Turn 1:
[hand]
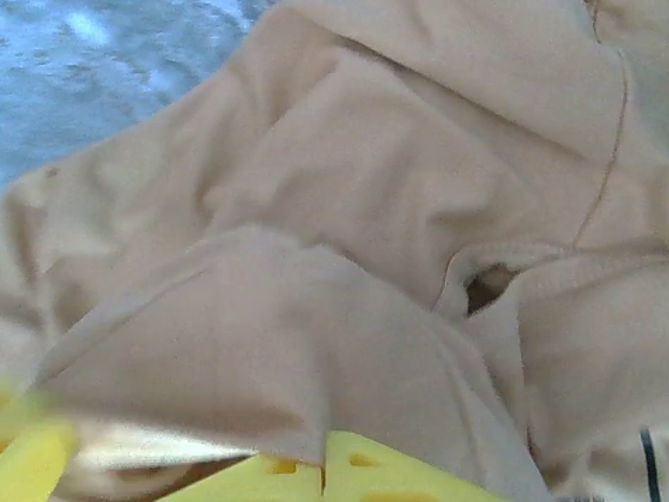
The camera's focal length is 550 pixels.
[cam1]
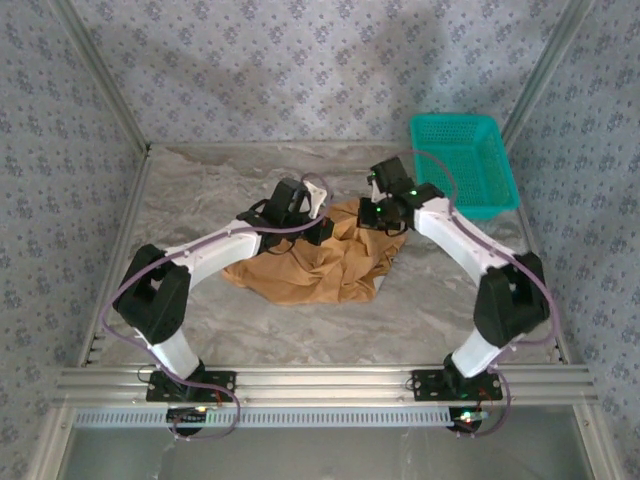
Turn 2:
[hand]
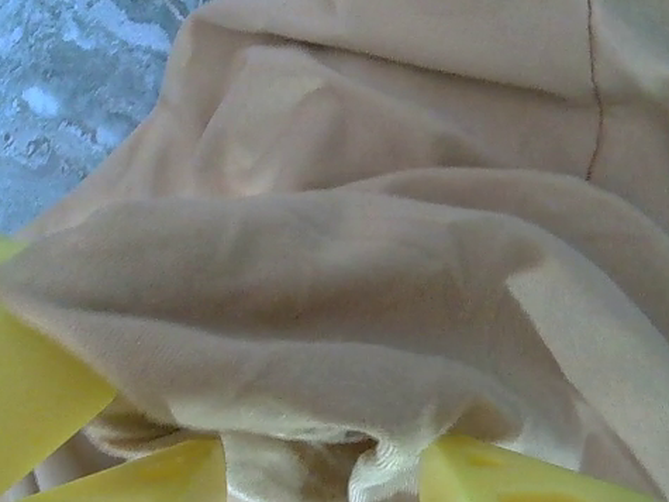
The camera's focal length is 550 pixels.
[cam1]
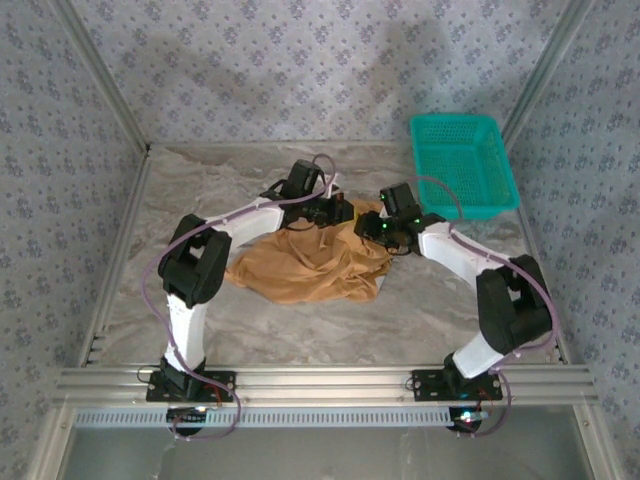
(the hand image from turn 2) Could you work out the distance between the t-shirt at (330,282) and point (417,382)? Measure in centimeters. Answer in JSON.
{"value_cm": 2.3}
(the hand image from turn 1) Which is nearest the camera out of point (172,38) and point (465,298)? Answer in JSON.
{"value": "point (465,298)"}
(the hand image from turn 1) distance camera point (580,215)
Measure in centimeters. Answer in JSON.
{"value_cm": 20.2}
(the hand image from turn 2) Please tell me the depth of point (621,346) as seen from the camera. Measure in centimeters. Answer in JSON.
{"value_cm": 11.4}
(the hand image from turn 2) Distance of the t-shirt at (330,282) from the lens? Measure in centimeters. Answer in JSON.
{"value_cm": 9.5}
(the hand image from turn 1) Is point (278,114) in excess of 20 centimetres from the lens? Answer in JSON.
{"value": true}
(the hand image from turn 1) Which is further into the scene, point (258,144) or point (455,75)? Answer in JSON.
{"value": "point (258,144)"}
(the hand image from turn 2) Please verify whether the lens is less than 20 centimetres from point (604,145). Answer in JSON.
{"value": true}
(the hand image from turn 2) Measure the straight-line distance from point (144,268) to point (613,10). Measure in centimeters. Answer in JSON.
{"value_cm": 12.1}
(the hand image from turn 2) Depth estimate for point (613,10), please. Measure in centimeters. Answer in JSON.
{"value_cm": 13.0}
